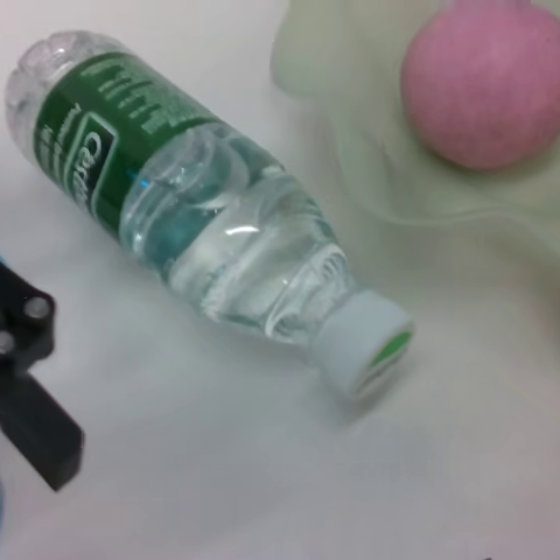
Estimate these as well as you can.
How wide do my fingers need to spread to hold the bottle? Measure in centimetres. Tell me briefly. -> I'd put it at 5.5cm.
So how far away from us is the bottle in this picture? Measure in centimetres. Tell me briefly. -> Roughly 22.7cm from the viewpoint.
